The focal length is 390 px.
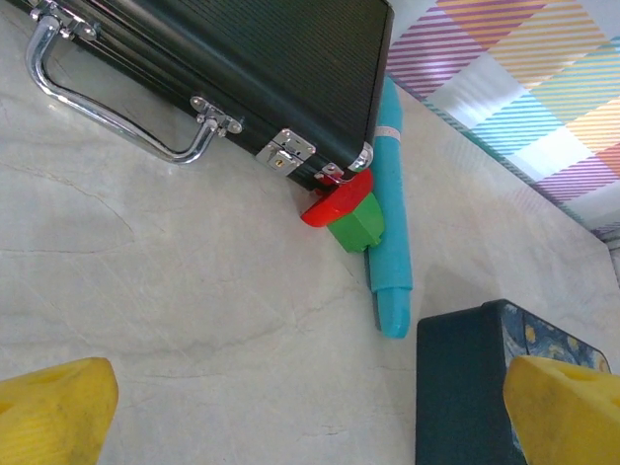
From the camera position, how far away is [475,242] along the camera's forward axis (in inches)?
17.09

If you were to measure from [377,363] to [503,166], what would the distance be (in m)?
0.396

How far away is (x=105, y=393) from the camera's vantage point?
3.47 inches

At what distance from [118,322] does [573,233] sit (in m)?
0.679

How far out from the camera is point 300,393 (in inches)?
9.63

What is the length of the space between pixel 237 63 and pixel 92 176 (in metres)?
0.104

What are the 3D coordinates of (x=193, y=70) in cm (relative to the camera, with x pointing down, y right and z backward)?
(-9.3, -6.7, -22.2)

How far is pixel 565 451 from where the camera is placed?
7.4 cm

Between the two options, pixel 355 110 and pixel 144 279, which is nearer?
pixel 144 279

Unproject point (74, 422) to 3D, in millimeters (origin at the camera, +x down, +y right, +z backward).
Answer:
(38, -48, -77)

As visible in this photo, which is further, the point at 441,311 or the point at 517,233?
the point at 517,233

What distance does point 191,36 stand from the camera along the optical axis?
209 millimetres

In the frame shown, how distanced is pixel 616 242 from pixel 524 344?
2.013ft

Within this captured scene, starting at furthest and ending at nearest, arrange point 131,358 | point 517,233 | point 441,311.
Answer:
point 517,233, point 441,311, point 131,358

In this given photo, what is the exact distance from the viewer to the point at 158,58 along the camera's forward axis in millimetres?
219

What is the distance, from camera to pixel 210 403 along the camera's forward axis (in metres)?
0.211

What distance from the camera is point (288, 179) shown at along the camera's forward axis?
0.986 ft
